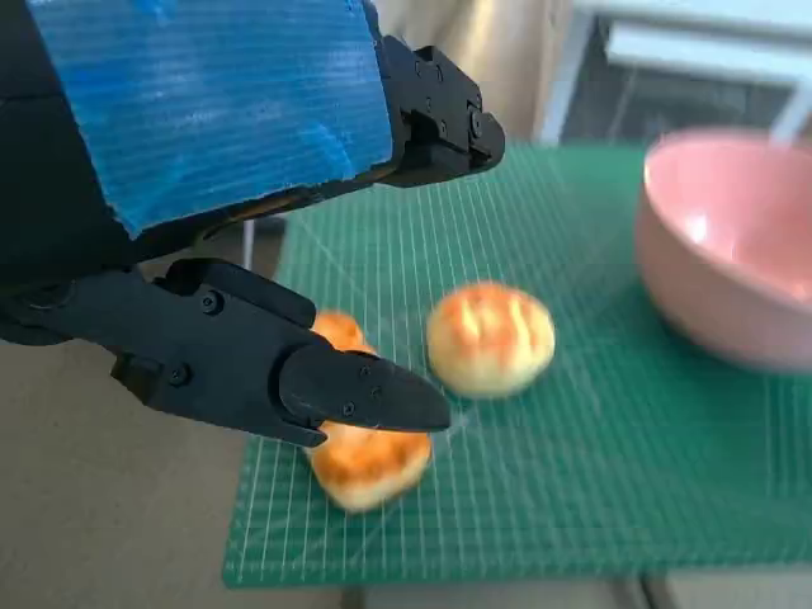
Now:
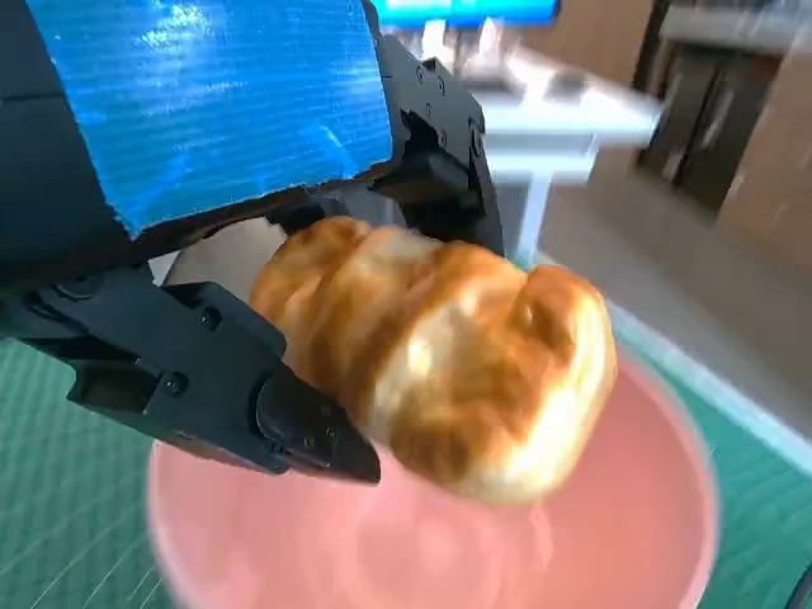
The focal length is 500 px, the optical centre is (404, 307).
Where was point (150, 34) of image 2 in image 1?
moved
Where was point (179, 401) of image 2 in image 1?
on the gripper
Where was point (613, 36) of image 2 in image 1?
out of view
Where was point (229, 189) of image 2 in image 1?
on the gripper
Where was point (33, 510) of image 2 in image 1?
[484, 233]
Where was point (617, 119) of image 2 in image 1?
out of view
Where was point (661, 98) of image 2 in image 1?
out of view
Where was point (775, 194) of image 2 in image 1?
out of view
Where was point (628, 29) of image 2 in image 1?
out of view
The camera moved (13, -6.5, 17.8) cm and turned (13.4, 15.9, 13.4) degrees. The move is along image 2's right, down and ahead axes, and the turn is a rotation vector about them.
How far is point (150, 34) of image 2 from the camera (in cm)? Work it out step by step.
Same point in image 1: it moved, so can't triangulate
Depth by eye ≈ 5.2 cm
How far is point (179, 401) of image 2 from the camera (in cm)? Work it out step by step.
Same point in image 1: it moves with the camera, so can't triangulate
Depth by eye ≈ 7.6 cm
